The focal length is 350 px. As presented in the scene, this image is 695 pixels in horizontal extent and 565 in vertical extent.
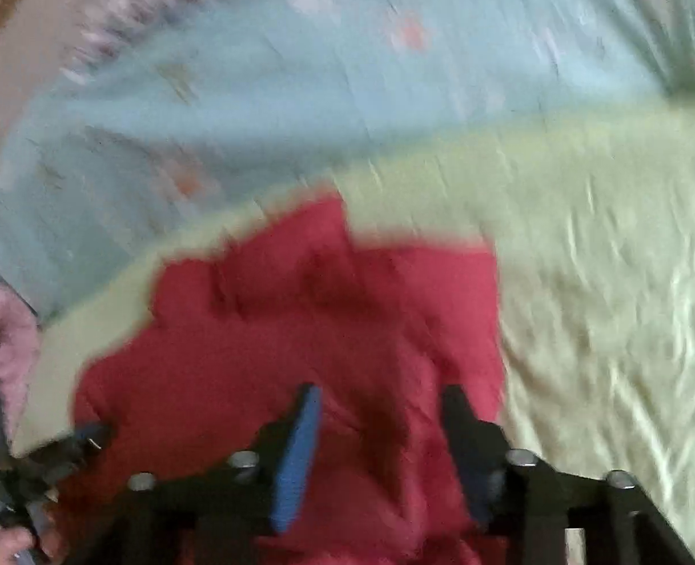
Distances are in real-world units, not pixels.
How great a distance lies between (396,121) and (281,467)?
34.9cm

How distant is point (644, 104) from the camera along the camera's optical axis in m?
0.283

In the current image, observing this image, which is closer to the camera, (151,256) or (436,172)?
(436,172)

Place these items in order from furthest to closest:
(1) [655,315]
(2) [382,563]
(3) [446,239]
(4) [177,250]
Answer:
(4) [177,250]
(3) [446,239]
(1) [655,315]
(2) [382,563]

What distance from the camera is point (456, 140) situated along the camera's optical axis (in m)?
0.344

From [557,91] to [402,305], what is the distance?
1.099 feet

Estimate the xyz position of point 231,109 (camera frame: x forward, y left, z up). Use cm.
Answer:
(33.0, 12.6, 18.4)

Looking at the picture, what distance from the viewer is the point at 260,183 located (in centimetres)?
39.2

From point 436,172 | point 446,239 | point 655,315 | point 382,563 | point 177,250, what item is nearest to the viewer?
point 382,563

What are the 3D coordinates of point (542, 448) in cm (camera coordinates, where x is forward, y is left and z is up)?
(15.1, -10.2, -8.7)

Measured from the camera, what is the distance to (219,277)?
0.329 metres

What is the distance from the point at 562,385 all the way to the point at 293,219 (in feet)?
0.821

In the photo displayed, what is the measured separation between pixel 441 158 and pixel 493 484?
0.331 m

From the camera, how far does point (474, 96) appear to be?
324mm

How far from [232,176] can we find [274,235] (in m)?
0.129

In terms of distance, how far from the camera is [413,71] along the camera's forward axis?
0.315 metres

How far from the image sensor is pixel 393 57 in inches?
12.12

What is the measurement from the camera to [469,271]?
200 millimetres

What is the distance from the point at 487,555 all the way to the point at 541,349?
0.126 metres

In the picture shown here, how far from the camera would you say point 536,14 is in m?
0.269

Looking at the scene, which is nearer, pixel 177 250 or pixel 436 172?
pixel 436 172

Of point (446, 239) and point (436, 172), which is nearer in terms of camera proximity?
point (446, 239)

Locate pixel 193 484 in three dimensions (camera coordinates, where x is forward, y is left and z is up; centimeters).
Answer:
(6.8, 3.8, -4.7)
